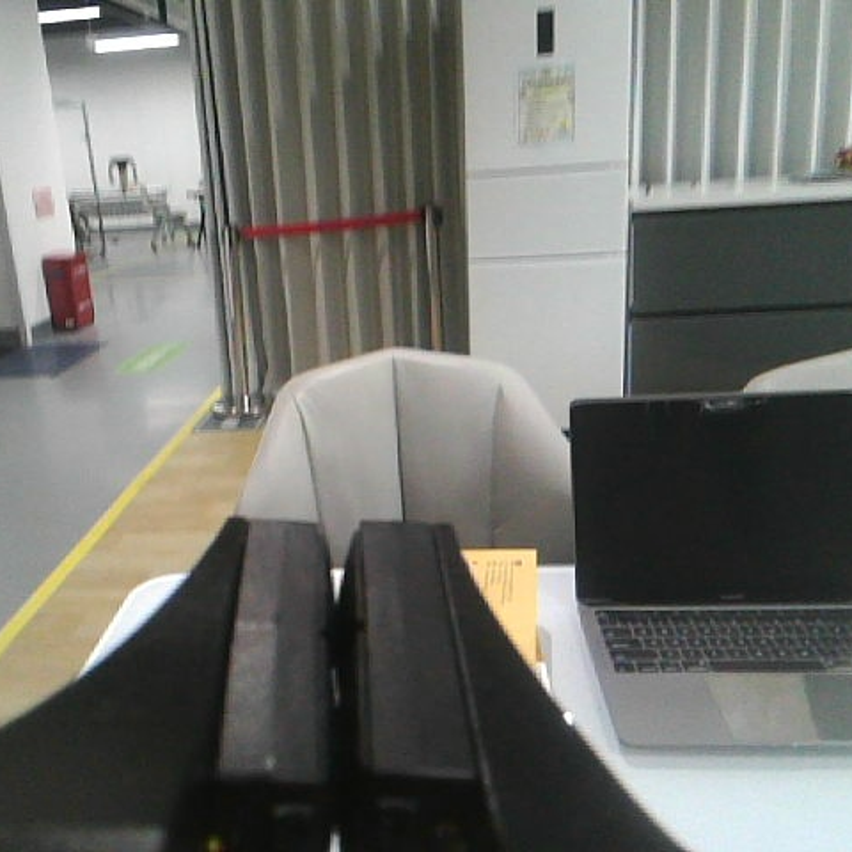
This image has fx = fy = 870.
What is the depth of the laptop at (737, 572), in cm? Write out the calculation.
Actual size ≈ 31.7 cm
Edges: (734, 394), (740, 746)
Apparent size = sqrt((740 - 734)^2 + (746 - 394)^2) = 352 px
Depth = focal length * actual size / apparent size = 870 * 31.7 / 352 = 78.3 cm
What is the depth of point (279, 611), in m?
0.09
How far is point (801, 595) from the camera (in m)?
0.84
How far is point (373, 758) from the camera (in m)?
0.07
